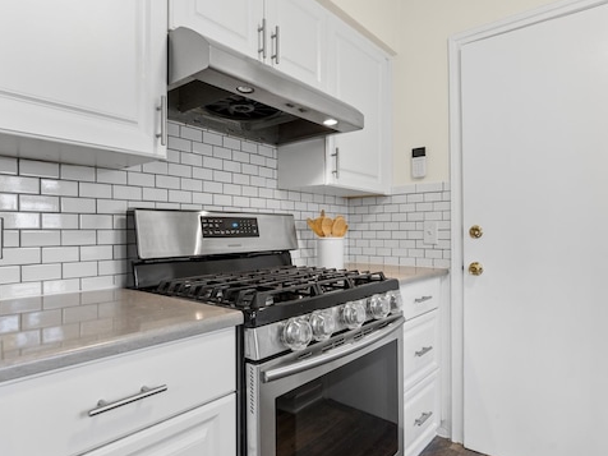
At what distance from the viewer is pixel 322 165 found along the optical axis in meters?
1.90

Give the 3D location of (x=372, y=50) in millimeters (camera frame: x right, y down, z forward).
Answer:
(395, -1015, 2191)

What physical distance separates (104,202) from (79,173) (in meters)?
0.12

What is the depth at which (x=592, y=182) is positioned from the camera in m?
1.66

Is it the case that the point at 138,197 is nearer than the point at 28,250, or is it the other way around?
the point at 28,250

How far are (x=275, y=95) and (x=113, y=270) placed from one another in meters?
0.86

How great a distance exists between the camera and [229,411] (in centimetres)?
100

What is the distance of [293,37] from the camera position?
1.68 meters

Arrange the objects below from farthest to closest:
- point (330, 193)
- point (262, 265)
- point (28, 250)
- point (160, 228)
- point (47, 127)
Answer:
1. point (330, 193)
2. point (262, 265)
3. point (160, 228)
4. point (28, 250)
5. point (47, 127)

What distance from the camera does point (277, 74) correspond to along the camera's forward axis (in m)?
1.35

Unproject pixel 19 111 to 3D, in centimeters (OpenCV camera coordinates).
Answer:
(-69, -28, 98)

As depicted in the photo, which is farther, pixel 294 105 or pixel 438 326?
pixel 438 326

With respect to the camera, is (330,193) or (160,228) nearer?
(160,228)

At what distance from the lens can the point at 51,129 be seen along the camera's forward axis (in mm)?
1024

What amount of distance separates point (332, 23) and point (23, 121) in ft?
4.75

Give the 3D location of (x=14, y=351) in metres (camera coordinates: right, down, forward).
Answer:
(-0.52, 0.22, 0.72)

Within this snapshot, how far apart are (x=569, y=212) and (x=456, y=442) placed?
4.34ft

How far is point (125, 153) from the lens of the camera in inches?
47.0

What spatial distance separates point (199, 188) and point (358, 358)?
3.24ft

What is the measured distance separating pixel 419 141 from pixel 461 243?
0.64 metres

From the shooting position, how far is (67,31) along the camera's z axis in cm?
105

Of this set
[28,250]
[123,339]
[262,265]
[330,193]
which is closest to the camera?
[123,339]

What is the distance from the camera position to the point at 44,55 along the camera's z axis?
1.02 meters
